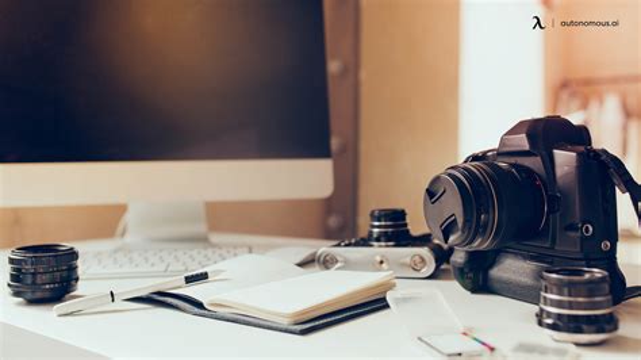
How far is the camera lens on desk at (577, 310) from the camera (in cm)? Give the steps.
Endpoints: (535, 316), (617, 316)
True size ≈ 5.8 cm
Size in pixels = 617 − 535 = 82 px
Focal length ≈ 670 px
Depth = focal length × true size ÷ size in pixels = 670 × 5.8 ÷ 82 = 47.4 cm
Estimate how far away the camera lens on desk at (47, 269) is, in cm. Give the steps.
Endpoints: (8, 273), (78, 273)
True size ≈ 6.3 cm
Size in pixels = 78 − 8 = 70 px
Depth = focal length × true size ÷ size in pixels = 670 × 6.3 ÷ 70 = 60.3 cm
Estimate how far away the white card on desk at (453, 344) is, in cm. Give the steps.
Endpoints: (418, 338), (487, 350)
True size ≈ 4.8 cm
Size in pixels = √((487 − 418)² + (350 − 338)²) = 70 px
Depth = focal length × true size ÷ size in pixels = 670 × 4.8 ÷ 70 = 45.9 cm
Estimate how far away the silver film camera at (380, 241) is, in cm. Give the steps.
Endpoints: (320, 248), (445, 262)
True size ≈ 14.1 cm
Size in pixels = √((445 − 320)² + (262 − 248)²) = 126 px
Depth = focal length × true size ÷ size in pixels = 670 × 14.1 ÷ 126 = 75.0 cm
